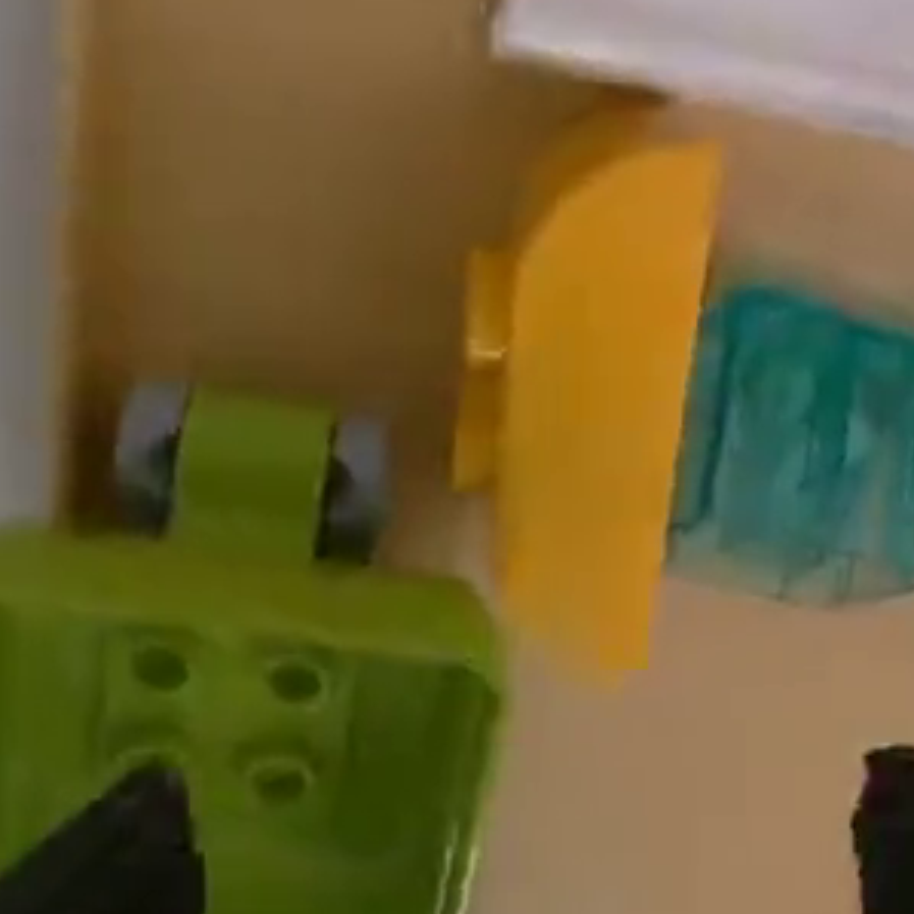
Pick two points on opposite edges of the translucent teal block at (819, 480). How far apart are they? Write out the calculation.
True size ≈ 4.0 cm
Edge pixels: (803, 599), (844, 311)
Apparent size = √((844 - 803)² + (599 - 311)²) = 291 px
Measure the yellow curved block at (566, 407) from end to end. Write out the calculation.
True size ≈ 6.0 cm
Edge pixels: (533, 629), (611, 112)
Apparent size = √((611 - 533)² + (629 - 112)²) = 523 px
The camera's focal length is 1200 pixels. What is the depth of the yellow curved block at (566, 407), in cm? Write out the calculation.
Distance = focal length × true size / apparent size = 1200 × 6.0 / 523 = 13.8 cm
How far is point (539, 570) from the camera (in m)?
0.139
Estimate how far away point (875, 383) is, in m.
0.150
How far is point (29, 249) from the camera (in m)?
0.157
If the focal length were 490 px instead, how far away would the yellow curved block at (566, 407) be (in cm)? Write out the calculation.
Distance = focal length × true size / apparent size = 490 × 6.0 / 523 = 5.6 cm
